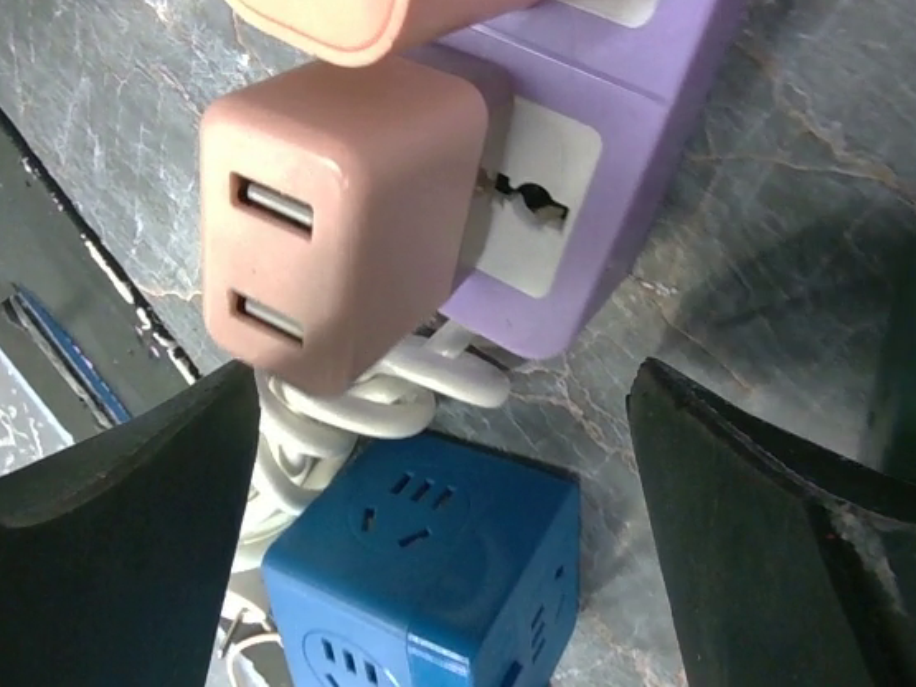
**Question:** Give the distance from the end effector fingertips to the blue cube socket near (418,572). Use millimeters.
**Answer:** 49 mm

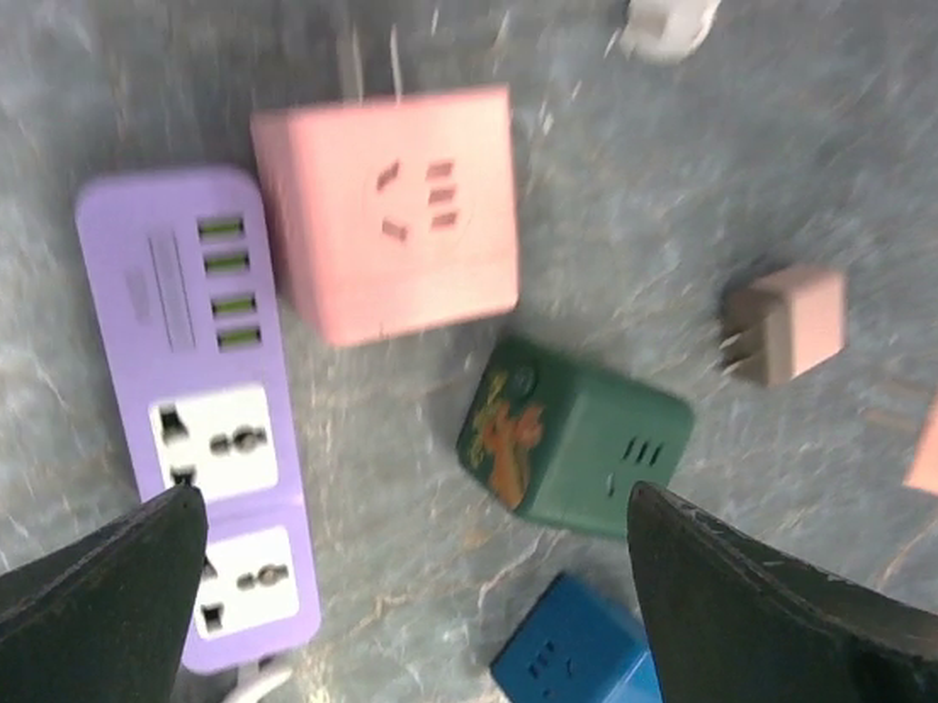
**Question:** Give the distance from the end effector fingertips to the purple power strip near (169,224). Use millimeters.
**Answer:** 105 mm

